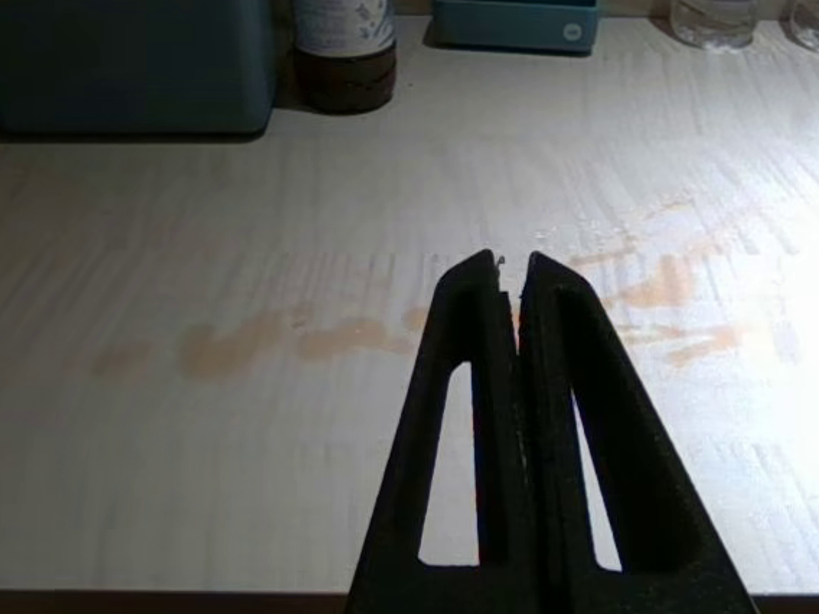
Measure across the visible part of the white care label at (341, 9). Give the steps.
True span ≈ 5.8 cm
Edge pixels: (293, 13), (392, 6)
Span in the image = √((392 - 293)² + (13 - 6)²) = 99 px
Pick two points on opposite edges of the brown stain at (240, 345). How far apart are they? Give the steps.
True span ≈ 4.6 cm
Edge pixels: (178, 357), (283, 337)
Span in the image = √((283 - 178)² + (357 - 337)²) = 107 px
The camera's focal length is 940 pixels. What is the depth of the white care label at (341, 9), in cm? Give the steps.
Distance from the camera = focal length · true span / span in the image = 940 · 5.8 / 99 = 55.1 cm
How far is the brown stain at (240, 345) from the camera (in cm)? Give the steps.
Distance from the camera = focal length · true span / span in the image = 940 · 4.6 / 107 = 40.4 cm
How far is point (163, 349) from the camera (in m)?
0.409
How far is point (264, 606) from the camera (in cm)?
31.7
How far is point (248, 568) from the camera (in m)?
0.322
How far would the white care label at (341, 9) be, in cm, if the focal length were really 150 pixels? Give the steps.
Distance from the camera = focal length · true span / span in the image = 150 · 5.8 / 99 = 8.8 cm
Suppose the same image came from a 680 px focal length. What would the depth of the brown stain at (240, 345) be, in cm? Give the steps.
Distance from the camera = focal length · true span / span in the image = 680 · 4.6 / 107 = 29.2 cm
